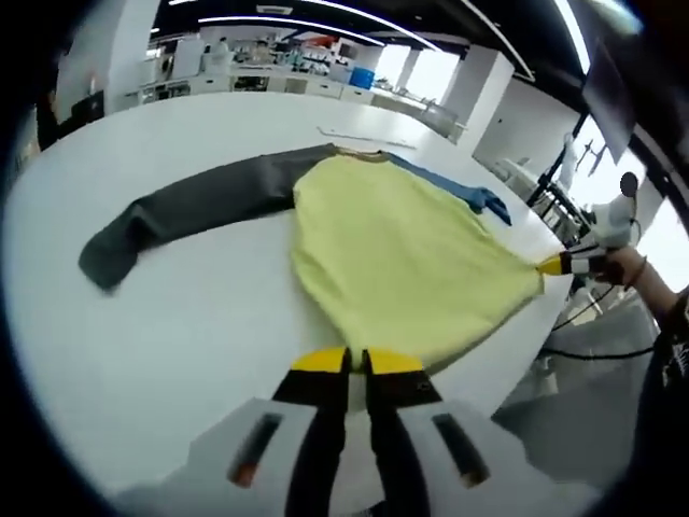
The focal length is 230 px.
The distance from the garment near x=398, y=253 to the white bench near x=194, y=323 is twenty centimetres.
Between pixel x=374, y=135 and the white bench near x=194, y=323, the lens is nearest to the white bench near x=194, y=323.
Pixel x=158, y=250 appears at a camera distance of sixteen centimetres.
